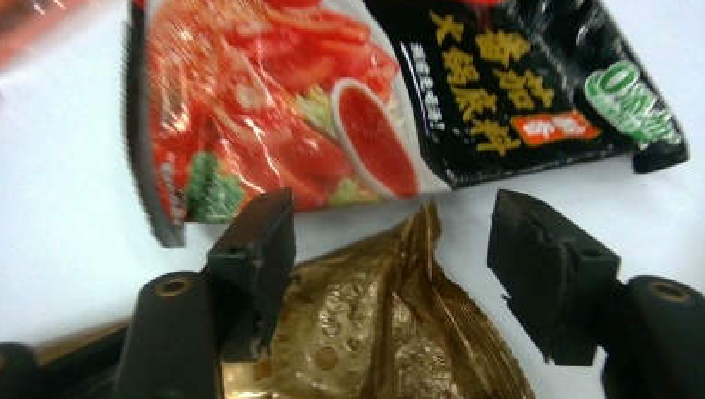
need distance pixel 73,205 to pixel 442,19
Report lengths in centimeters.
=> Approximately 17.7 cm.
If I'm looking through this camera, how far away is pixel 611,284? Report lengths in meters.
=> Maybe 0.068 m.
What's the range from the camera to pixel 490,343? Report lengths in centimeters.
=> The camera is 11.3 cm from pixel 490,343.
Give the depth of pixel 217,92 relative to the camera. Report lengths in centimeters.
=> I'd say 13.4 cm.
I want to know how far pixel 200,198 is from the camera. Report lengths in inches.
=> Its depth is about 4.8 in.
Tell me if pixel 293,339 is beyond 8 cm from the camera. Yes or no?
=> Yes
